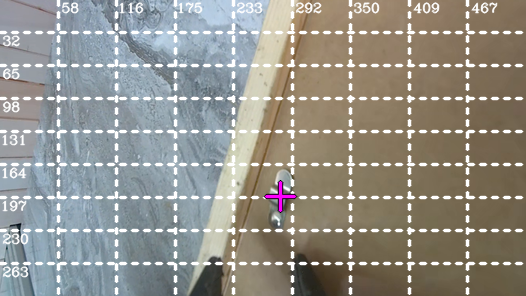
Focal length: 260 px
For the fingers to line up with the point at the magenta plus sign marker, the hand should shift 11mm to the right.
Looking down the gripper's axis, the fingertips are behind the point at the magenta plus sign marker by 18mm.
